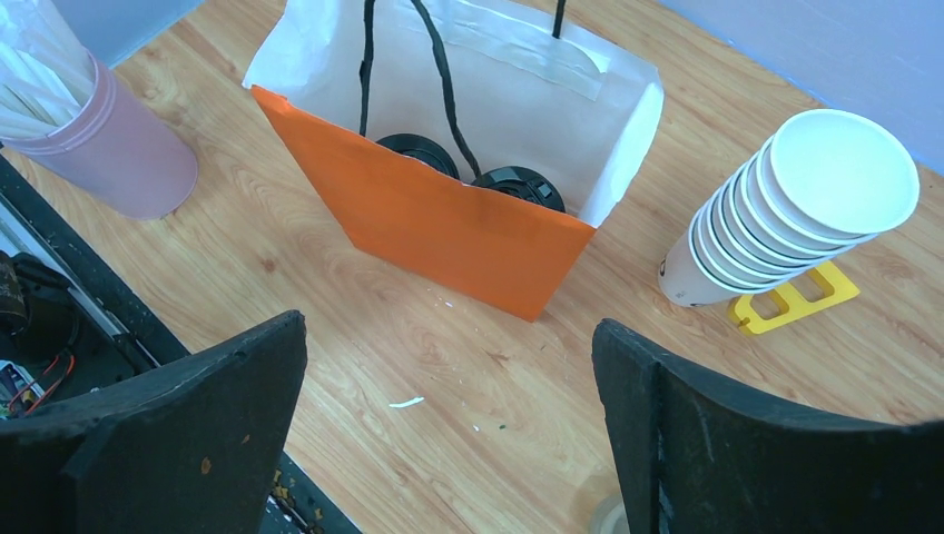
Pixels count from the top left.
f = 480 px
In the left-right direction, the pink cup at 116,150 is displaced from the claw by 31.8 centimeters to the left.
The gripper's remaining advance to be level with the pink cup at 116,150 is 27.5 centimeters.
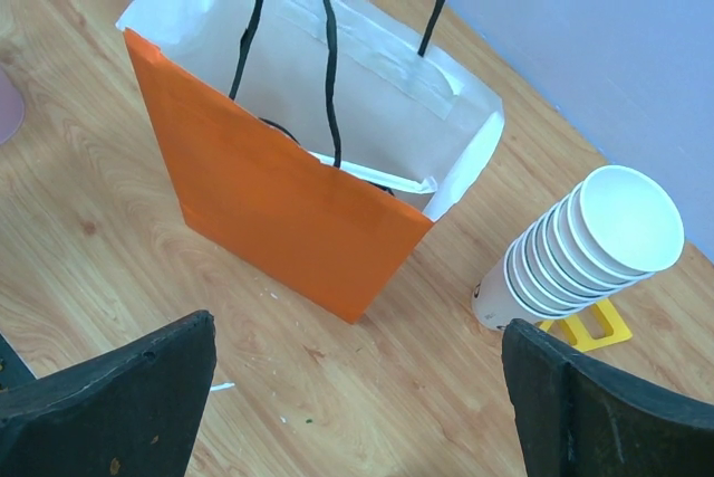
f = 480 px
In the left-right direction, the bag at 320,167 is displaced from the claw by 2.6 centimeters to the left.
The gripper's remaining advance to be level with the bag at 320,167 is 13.5 centimeters.
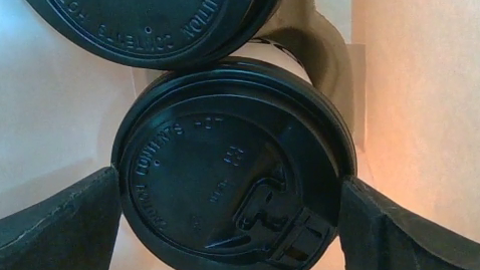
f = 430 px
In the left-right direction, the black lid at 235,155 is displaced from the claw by 0.3 centimeters to the right.
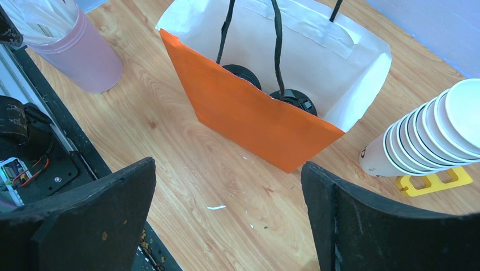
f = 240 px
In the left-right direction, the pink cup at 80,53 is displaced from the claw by 26.6 centimeters to the left.
